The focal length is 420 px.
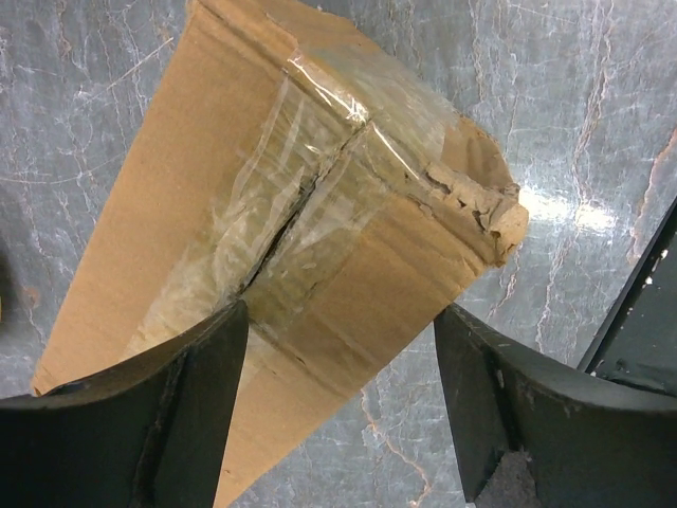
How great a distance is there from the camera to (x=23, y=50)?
0.885ft

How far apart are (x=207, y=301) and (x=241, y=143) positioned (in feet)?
0.186

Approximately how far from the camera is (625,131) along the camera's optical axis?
0.222 m

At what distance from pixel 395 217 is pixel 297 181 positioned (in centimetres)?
3.0

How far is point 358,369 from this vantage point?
0.142 meters

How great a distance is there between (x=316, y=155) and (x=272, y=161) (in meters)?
0.014

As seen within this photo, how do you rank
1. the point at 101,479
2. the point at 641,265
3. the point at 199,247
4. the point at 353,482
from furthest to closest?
the point at 353,482 → the point at 641,265 → the point at 199,247 → the point at 101,479

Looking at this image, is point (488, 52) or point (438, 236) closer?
point (438, 236)

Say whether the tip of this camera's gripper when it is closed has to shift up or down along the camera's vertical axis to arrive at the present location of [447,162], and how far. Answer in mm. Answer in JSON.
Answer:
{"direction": "up", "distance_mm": 44}

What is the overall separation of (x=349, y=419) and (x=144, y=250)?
0.256 meters

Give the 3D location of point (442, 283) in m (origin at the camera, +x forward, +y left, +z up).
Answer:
(0.123, -0.029, -0.008)

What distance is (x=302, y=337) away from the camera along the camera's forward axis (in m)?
0.141

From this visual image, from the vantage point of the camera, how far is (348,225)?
0.121 m

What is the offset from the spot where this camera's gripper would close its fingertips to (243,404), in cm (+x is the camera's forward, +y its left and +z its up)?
(1.0, 3.7, -3.9)

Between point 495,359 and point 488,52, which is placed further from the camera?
point 488,52

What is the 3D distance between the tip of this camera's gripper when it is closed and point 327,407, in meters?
0.038

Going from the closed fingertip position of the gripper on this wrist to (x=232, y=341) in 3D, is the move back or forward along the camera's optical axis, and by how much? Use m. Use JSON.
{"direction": "back", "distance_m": 0.020}

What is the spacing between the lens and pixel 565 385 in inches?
2.95

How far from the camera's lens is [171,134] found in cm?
12.7

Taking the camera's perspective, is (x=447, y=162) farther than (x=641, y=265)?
No

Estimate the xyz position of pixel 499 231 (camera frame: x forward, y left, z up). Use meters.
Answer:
(0.112, -0.042, 0.007)

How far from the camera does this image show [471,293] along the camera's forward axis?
27.9 centimetres

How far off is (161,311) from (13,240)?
0.917 ft

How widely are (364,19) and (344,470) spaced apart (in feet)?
1.170

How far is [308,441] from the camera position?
0.369m

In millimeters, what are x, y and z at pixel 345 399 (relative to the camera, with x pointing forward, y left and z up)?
(149, 0, -52)

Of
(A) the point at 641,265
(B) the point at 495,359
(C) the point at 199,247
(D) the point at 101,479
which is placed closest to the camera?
(D) the point at 101,479
